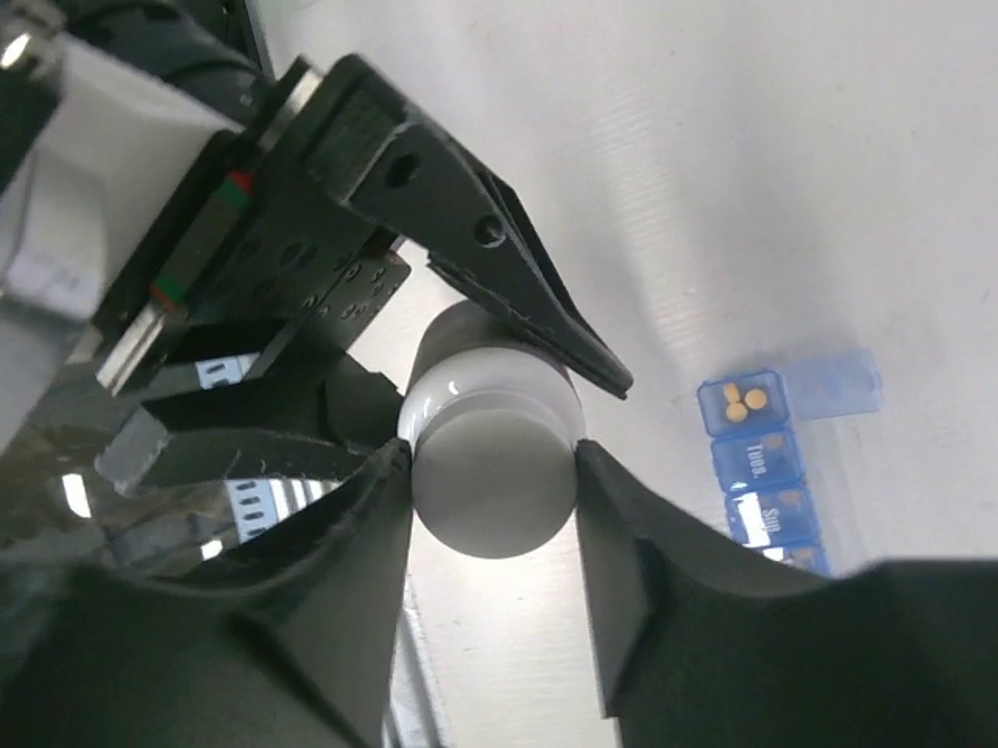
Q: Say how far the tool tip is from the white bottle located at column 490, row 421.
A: 1.7 centimeters
